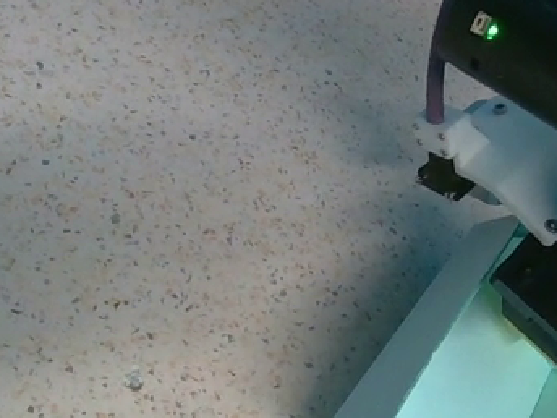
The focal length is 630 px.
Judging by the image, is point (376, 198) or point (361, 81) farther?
point (361, 81)

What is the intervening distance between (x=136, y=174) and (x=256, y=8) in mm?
146

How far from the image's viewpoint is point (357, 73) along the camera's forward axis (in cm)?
39.7

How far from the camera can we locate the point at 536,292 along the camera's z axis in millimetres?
249

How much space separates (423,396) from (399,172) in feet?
0.442

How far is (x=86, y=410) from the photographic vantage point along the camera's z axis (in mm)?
239

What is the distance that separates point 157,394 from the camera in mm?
254

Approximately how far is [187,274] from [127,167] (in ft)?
0.189

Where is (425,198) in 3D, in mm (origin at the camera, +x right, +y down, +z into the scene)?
(87, -6, 375)

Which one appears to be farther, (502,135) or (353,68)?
(353,68)

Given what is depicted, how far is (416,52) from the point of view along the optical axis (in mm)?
435

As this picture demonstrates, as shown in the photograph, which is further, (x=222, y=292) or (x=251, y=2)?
(x=251, y=2)

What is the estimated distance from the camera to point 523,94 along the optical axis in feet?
0.661

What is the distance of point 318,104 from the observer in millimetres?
369

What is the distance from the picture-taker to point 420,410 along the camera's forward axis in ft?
0.963

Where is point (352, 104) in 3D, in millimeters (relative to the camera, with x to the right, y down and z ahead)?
(44, -63, 382)

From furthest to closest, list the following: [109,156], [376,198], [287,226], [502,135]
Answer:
[376,198]
[287,226]
[109,156]
[502,135]

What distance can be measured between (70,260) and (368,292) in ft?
0.490

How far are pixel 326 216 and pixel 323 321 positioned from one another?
0.059 meters

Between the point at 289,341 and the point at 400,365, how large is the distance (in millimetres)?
54

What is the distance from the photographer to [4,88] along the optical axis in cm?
28.1

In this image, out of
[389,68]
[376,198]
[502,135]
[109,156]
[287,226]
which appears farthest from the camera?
[389,68]

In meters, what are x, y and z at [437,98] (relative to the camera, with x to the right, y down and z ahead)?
(0.067, -0.047, 0.267)
